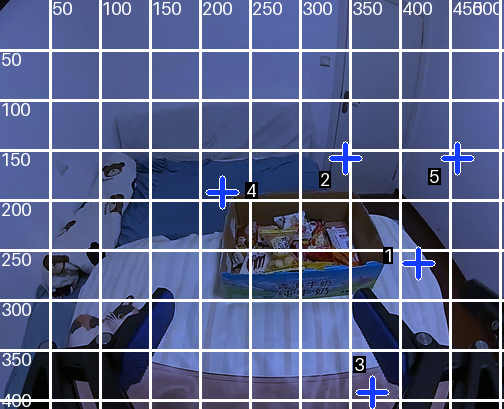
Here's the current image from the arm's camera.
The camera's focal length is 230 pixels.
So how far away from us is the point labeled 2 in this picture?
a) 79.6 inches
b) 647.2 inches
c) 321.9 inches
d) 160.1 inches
a) 79.6 inches
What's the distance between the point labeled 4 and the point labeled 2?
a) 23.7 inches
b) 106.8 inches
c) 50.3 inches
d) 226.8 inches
c) 50.3 inches
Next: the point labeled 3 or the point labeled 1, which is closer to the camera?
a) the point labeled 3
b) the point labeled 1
a) the point labeled 3
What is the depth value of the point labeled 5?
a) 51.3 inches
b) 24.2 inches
a) 51.3 inches
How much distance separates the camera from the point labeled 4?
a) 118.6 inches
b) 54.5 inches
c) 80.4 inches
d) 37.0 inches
b) 54.5 inches
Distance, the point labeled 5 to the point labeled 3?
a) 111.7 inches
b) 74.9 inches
b) 74.9 inches
